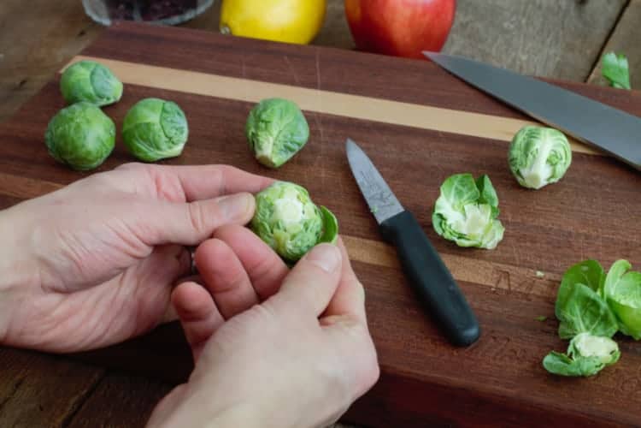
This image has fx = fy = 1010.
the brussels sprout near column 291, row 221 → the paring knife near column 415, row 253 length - 3 in.
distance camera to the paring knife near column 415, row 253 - 24 in.
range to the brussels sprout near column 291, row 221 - 24 in.
